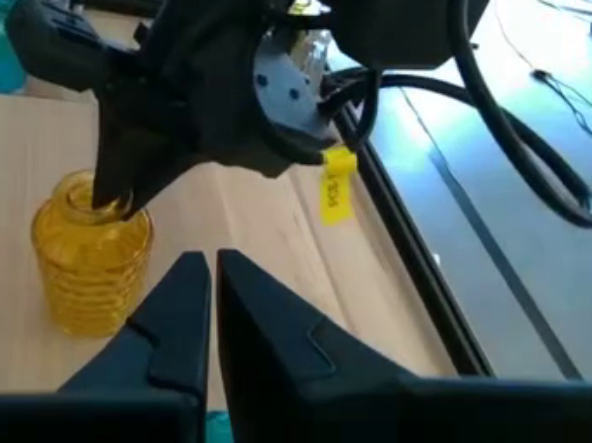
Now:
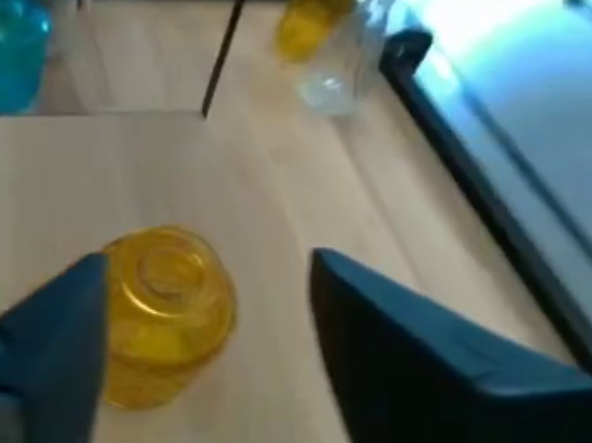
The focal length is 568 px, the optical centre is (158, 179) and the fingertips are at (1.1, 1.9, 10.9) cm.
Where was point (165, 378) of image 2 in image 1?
[96, 296]
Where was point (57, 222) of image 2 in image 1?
[31, 179]
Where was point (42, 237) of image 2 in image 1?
[18, 192]
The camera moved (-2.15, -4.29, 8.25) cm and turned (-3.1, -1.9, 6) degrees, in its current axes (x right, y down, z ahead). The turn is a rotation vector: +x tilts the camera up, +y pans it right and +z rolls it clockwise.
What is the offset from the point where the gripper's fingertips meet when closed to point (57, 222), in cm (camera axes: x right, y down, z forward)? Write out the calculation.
In image 1: (31, 179)
Lens distortion: small
With the camera's turn undone = (31, 179) rotated by (3.1, 1.9, -6) degrees = (50, 161)
Shift in y = 161 - 222 = -61 px
Pixels from centre = 161 - 179 = -18 px
Depth = (focal length × move down - pixels from centre × move ahead) / shift = (568 × (-4.29) - (-18) × 8.25) / (-61) = (-2436.72 - (-148.5)) / (-61) = -2288.22 / (-61) = 37.5 cm
Right of the camera = (x - centre x) × depth / focal length = (57 - 158) × 37.5 / 568 = -6.7 cm
Down from the camera = (y - centre y) × depth / focal length = (222 - 179) × 37.5 / 568 = 2.8 cm
From the fingertips = (right, down, depth) - fingertips = (-6.7, 2.8, 37.5) - (1.1, 1.9, 10.9) = (-7.8, 0.9, 26.6) cm
Is that point where the fingertips would close? no
